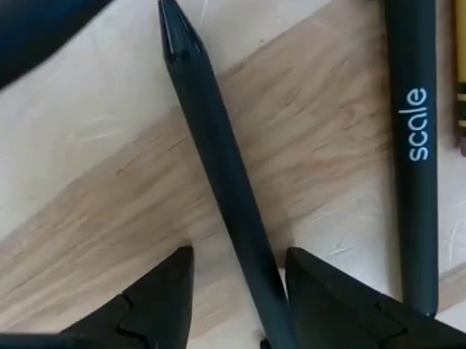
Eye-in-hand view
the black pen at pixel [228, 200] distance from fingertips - 0.026 m.
